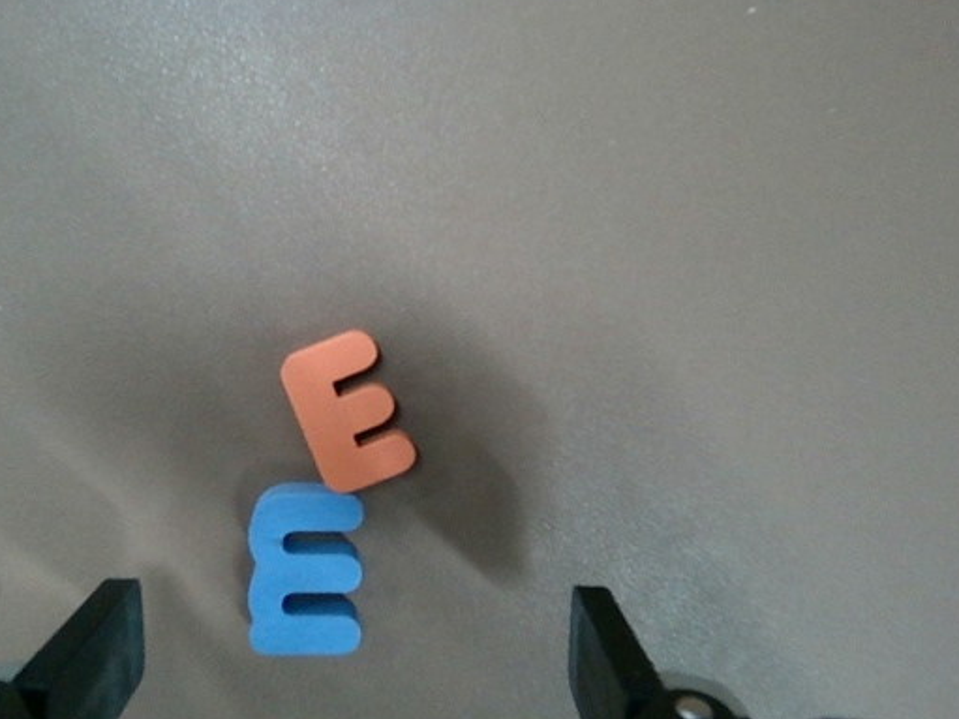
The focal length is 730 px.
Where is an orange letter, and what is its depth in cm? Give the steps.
Pixel: (333, 419)
Edge pixels: (321, 343), (375, 483)
Span in pixels = √((375 - 321)² + (483 - 343)²) = 150 px
Physical span ≈ 3.2 cm
Distance from the camera = focal length · physical span / span in pixels = 730 · 3.2 / 150 = 15.6 cm
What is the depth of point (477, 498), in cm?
16.4
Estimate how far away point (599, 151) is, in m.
0.16
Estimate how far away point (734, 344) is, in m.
0.16
